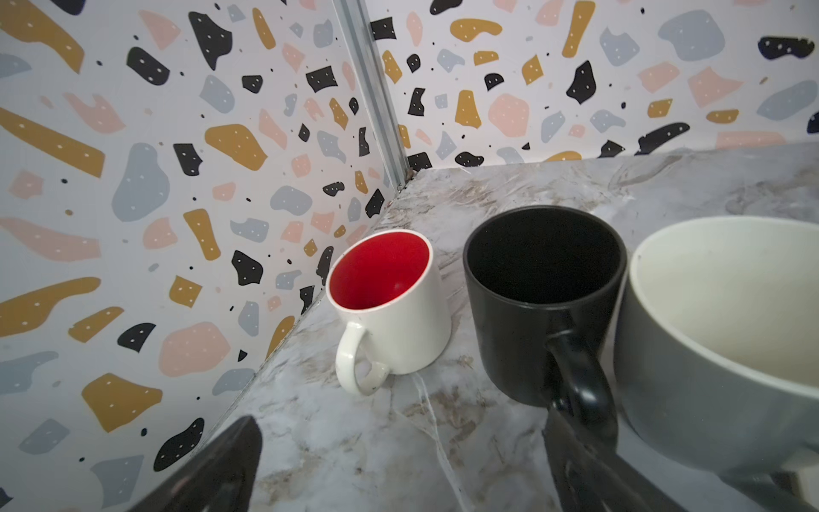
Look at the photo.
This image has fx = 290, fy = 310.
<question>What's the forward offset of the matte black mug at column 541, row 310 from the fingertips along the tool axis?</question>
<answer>4.5 centimetres</answer>
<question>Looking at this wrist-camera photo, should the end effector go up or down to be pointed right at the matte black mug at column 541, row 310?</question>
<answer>up</answer>
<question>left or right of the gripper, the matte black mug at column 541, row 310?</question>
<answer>right</answer>
